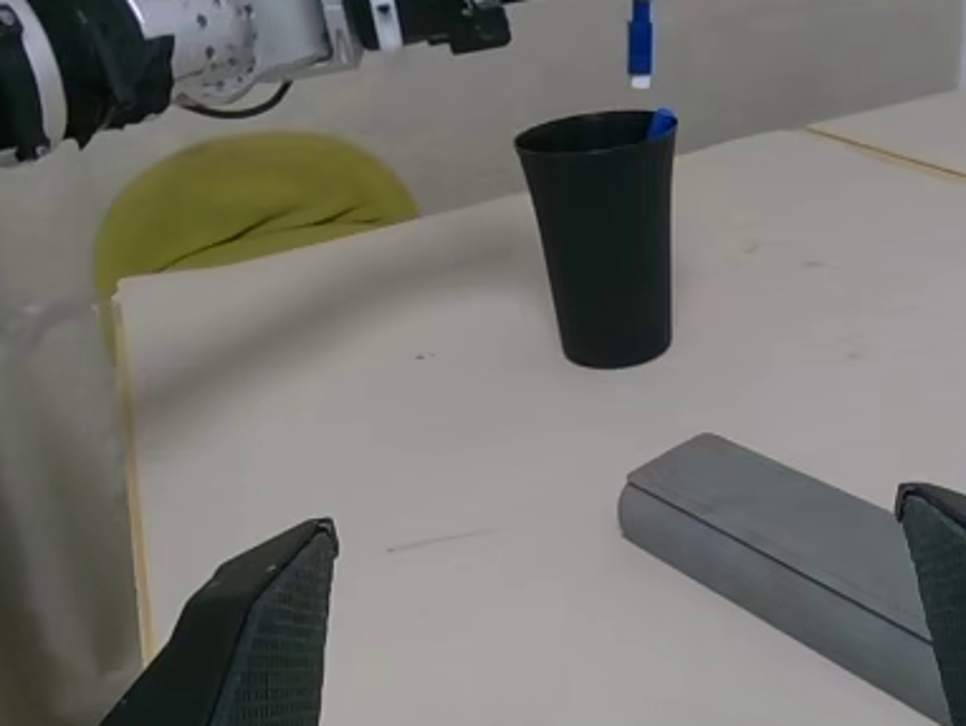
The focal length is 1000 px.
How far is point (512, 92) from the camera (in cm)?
111.2
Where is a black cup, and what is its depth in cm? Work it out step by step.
Pixel: (598, 178)
Edge pixels: (596, 115), (596, 368)
Apparent size = 368 - 115 = 253 px
Real size ≈ 13.1 cm
Distance from the camera = focal length · real size / apparent size = 1000 · 13.1 / 253 = 51.8 cm
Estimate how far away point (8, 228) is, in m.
1.006
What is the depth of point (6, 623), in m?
1.203
